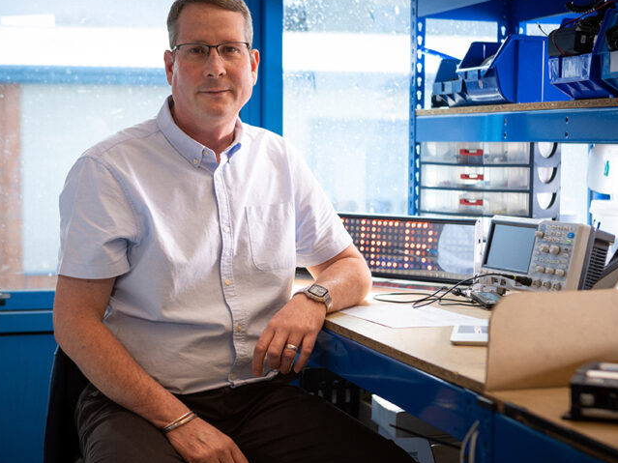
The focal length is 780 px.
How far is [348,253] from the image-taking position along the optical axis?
2132 mm

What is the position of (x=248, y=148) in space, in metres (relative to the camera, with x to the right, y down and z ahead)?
(-0.16, -0.22, 2.05)

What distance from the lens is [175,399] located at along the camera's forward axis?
1.70 meters

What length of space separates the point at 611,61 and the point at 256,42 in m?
1.47

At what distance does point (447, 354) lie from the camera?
1.54 meters

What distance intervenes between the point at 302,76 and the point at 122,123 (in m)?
0.84

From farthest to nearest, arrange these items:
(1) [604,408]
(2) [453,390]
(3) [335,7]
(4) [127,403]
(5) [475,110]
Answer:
(3) [335,7] > (5) [475,110] > (4) [127,403] > (2) [453,390] > (1) [604,408]

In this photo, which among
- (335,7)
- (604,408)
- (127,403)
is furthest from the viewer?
(335,7)

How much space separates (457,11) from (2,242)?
187cm

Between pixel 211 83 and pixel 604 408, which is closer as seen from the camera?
pixel 604 408

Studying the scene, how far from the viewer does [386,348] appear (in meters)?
1.64

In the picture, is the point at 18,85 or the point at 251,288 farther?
the point at 18,85

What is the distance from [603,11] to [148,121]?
1237mm

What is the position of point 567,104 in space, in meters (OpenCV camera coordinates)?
(0.72, -0.35, 2.15)

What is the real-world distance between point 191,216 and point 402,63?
1921 millimetres

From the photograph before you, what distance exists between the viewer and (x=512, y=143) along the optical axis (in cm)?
275

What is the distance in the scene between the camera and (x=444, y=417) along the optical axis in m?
1.46

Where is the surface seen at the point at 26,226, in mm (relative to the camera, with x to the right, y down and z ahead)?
(-1029, -18, 2840)

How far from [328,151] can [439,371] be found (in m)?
2.06

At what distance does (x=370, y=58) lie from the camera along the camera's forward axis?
344 centimetres

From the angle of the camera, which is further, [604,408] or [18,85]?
[18,85]

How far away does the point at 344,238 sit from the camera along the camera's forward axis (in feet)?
7.03

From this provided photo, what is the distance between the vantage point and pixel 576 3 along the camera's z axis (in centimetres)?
256
